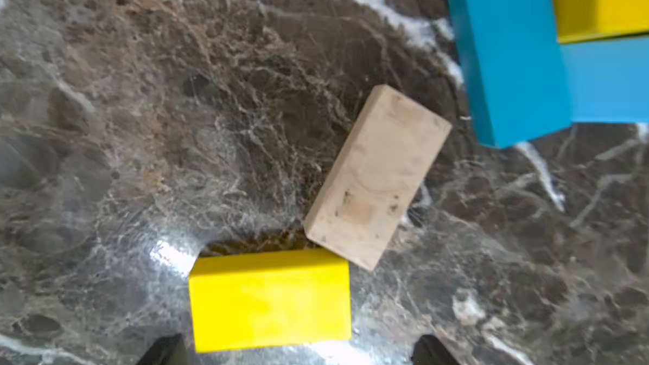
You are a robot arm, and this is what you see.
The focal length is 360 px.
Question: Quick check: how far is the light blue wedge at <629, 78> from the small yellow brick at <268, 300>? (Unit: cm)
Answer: 15.1 cm

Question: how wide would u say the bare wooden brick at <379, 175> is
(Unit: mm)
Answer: 32 mm

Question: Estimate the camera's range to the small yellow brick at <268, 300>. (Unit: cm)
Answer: 13.7 cm

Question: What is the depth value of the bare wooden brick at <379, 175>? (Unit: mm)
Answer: 133 mm

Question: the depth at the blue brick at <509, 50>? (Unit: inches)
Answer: 5.0 in

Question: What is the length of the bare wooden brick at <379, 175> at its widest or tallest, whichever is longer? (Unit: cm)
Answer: 6.0 cm

